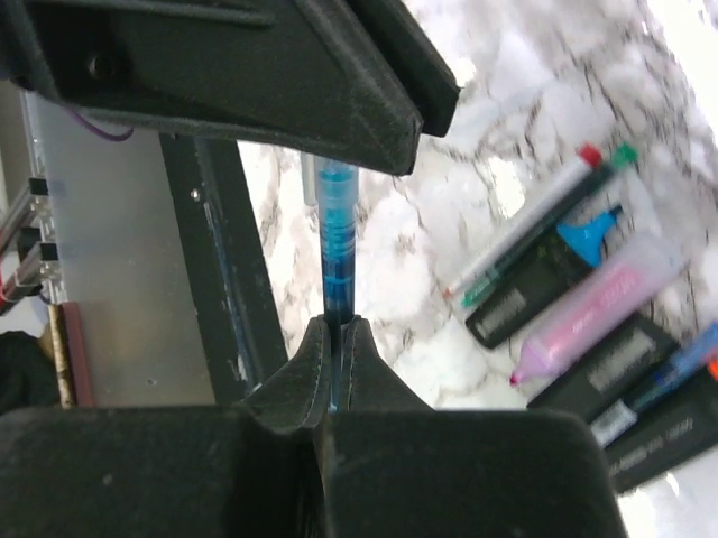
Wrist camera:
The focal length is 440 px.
quick q: the spot at (316, 173) farther from cam than the spot at (279, 187)?

nope

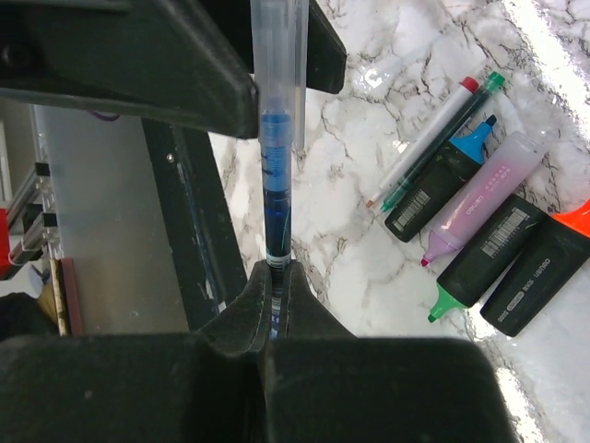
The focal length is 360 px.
quick q: the spot at (555, 413) farther from cam than the spot at (205, 104)?

yep

